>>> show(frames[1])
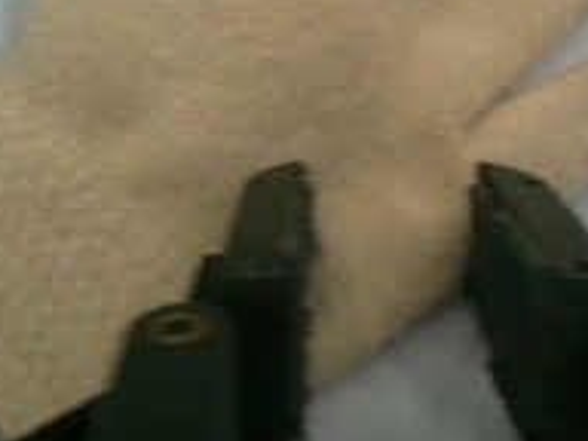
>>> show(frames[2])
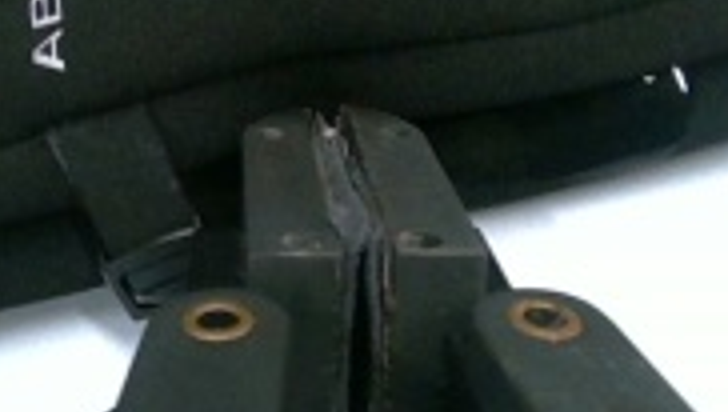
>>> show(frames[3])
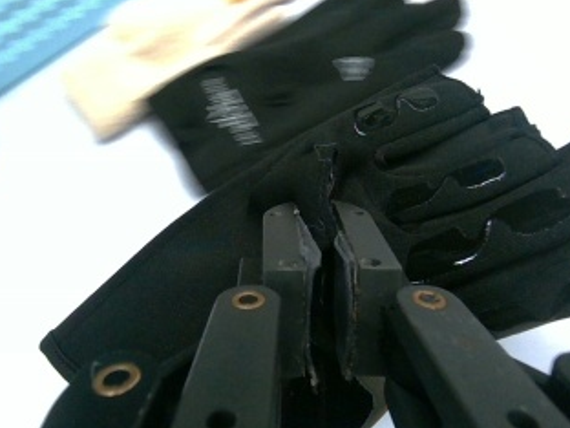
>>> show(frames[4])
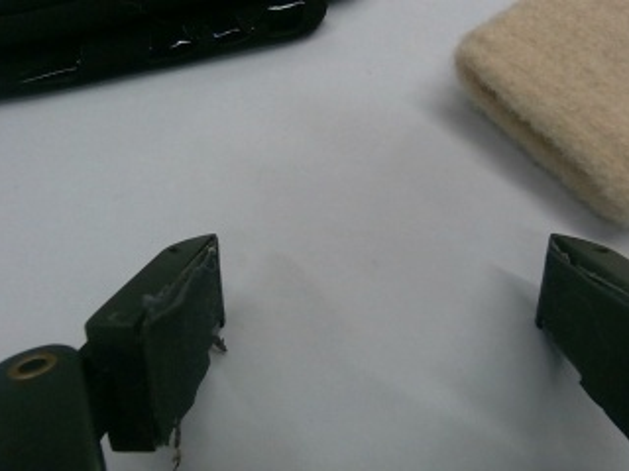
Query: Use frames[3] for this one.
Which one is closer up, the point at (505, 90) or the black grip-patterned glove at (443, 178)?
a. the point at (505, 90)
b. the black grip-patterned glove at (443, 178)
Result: b
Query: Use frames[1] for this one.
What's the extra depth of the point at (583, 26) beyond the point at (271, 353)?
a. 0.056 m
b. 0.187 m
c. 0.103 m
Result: a
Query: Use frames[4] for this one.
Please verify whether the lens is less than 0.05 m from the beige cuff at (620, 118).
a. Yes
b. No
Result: b
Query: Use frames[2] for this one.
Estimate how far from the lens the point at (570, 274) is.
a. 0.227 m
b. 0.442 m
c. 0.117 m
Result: c
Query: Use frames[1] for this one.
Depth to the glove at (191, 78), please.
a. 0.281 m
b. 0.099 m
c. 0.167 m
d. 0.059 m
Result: b
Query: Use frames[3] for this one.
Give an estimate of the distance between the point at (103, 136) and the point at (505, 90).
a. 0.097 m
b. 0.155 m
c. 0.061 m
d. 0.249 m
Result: d
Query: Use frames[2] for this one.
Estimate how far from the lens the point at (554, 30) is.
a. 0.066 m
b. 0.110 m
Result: b
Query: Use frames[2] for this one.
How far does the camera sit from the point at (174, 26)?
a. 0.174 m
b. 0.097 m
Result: b
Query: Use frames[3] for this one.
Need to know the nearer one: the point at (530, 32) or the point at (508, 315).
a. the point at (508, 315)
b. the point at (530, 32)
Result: a
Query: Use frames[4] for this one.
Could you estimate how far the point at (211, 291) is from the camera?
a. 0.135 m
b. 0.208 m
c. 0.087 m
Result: c
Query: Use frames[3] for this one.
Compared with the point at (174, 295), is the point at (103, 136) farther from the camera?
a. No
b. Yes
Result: b
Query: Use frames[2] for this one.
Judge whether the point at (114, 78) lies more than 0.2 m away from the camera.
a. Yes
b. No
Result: b
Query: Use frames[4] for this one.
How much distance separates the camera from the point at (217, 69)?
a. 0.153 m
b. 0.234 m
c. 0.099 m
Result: a
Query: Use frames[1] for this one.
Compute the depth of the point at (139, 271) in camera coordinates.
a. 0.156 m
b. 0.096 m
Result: b
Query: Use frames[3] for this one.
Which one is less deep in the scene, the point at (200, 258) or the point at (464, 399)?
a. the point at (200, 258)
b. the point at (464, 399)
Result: b
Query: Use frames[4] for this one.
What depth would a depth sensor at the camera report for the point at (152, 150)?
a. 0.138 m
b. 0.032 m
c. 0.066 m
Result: a
